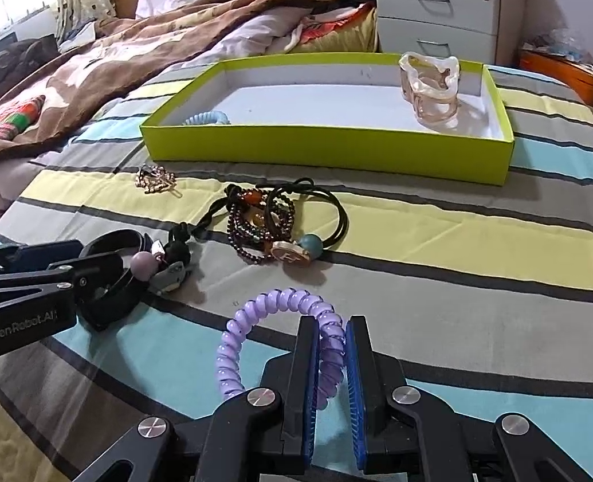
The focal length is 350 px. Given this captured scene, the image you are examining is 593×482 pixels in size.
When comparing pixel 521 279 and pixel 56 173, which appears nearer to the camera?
pixel 521 279

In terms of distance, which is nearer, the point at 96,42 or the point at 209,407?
the point at 209,407

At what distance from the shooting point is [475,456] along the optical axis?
56 mm

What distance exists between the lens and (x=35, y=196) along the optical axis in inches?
11.57

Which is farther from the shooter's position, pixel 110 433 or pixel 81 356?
pixel 81 356

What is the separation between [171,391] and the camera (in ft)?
0.465

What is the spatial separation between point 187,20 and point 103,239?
1235 mm

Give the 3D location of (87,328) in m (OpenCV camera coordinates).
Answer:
(-0.120, 0.049, 0.172)

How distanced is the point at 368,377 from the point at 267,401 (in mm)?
25

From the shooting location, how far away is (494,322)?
13.8 cm

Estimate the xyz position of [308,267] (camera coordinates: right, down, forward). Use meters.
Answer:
(0.006, 0.014, 0.179)

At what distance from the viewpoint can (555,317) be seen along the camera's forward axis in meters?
0.131

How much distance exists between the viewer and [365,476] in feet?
0.349

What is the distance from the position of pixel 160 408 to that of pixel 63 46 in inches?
109.32

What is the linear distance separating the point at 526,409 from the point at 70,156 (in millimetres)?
452

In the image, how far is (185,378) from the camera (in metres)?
0.145

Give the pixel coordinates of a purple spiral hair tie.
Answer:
(268, 306)

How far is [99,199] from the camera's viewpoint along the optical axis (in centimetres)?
25.7
